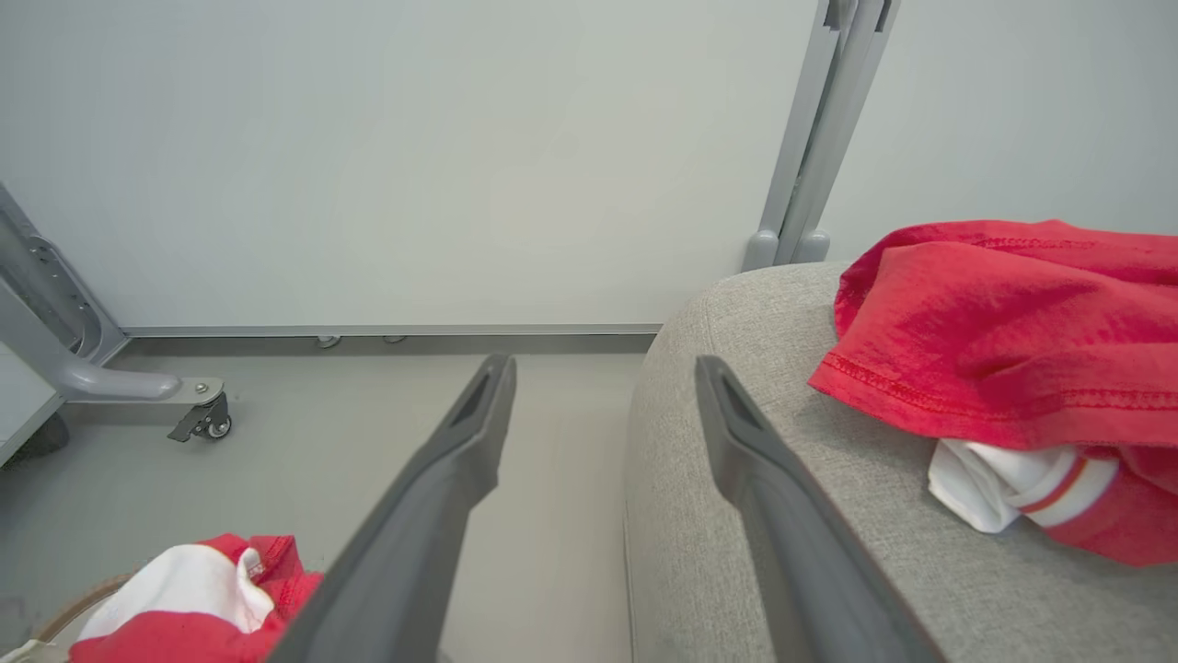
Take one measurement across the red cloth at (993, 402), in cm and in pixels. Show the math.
True size ≈ 12.8 cm
Opposite edges: (993, 221), (993, 530)
Apparent size = 530 − 221 = 309 px
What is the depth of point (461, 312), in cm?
65.8
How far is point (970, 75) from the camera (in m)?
0.470
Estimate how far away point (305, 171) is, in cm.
51.8
